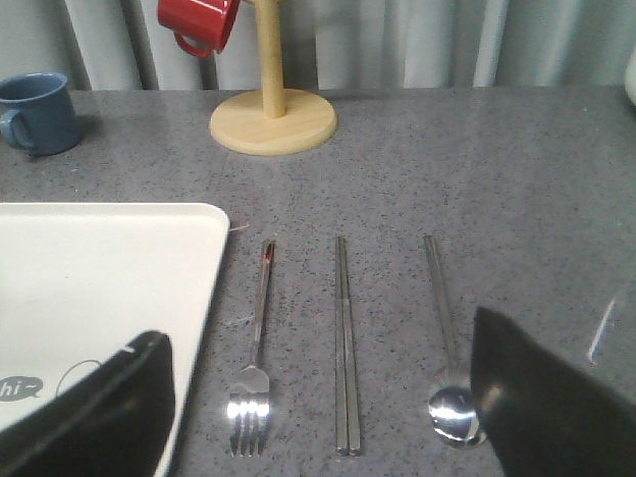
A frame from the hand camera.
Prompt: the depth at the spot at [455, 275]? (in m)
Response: approximately 0.396 meters

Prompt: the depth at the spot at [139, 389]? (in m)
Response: approximately 0.095 meters

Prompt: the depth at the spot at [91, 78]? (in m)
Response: approximately 0.674 meters

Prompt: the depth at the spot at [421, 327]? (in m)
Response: approximately 0.357 meters

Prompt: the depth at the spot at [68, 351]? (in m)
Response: approximately 0.345 meters

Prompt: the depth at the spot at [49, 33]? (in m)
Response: approximately 0.665 meters

